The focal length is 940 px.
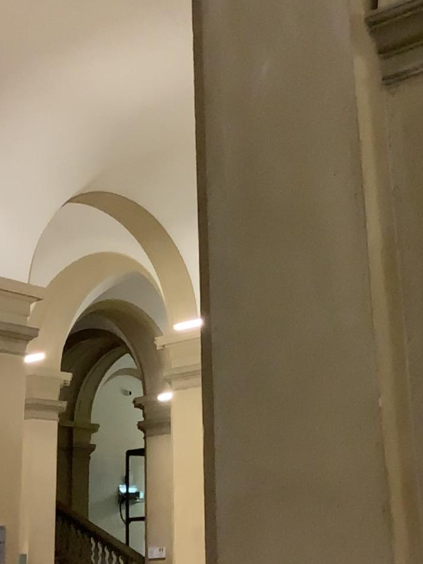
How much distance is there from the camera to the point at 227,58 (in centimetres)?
293

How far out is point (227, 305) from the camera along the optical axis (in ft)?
8.98

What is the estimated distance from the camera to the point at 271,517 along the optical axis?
250 cm

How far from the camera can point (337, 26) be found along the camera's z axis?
2713 mm

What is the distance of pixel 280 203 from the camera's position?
2.68 meters

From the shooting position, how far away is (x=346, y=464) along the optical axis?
2386mm

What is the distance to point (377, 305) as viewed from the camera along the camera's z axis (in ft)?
7.99

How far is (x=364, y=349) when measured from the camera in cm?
242

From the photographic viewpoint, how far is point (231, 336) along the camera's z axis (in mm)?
2707

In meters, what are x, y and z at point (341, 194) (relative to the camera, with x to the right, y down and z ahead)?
(0.36, -0.24, 2.56)
